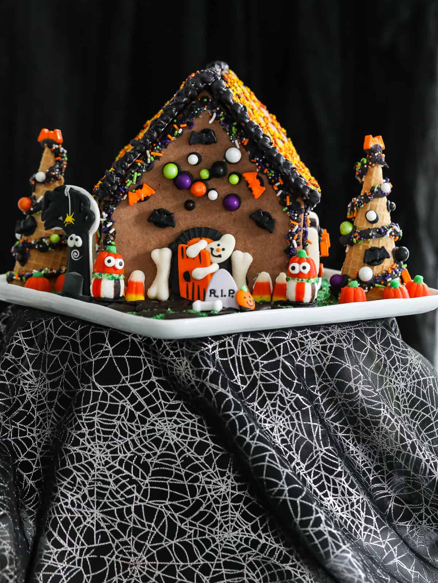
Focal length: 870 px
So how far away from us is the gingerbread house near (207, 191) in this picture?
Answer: Somewhere near 70.4cm.
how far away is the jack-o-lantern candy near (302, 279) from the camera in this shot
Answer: Roughly 67.9cm from the viewpoint.
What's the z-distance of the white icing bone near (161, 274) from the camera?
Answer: Its depth is about 70.2cm.
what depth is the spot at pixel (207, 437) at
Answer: 61.1cm, roughly.
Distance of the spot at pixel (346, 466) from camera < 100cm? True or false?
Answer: True
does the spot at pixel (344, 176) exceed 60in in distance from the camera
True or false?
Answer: False
